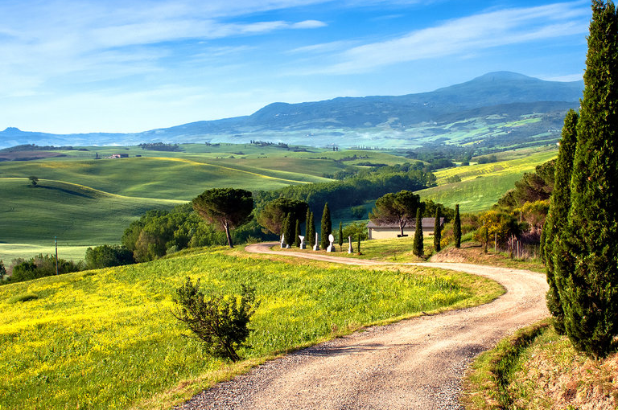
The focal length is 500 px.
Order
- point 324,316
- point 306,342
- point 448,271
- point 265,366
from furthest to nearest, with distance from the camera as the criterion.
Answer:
point 448,271, point 324,316, point 306,342, point 265,366

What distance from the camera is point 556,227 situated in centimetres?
1575

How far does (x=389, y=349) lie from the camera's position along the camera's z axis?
16931 millimetres

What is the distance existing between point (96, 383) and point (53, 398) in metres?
1.54

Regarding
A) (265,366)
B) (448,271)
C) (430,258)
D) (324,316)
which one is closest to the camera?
(265,366)

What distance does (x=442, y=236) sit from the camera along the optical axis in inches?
2281

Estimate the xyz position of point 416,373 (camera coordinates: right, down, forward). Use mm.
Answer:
(3115, 4891, 14392)

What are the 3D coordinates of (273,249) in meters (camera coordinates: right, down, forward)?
(-4.83, 6.13, 68.63)

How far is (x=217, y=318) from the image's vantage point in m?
18.2

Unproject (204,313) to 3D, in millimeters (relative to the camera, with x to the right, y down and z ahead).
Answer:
(-3744, 3916, 18240)

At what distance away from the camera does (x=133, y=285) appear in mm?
49752

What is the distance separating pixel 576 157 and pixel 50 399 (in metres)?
18.9

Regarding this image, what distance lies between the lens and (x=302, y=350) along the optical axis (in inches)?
673

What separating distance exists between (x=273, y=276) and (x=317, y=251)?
20.6m

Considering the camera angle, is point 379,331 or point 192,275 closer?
point 379,331

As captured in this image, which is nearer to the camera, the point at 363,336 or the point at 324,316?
the point at 363,336

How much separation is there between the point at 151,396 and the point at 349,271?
27.5m

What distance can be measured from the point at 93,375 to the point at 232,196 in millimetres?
59947

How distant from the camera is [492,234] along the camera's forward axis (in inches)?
1770

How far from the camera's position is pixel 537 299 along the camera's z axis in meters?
24.7

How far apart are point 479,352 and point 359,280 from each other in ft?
66.3

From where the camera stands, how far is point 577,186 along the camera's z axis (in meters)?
12.8

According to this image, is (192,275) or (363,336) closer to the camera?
(363,336)
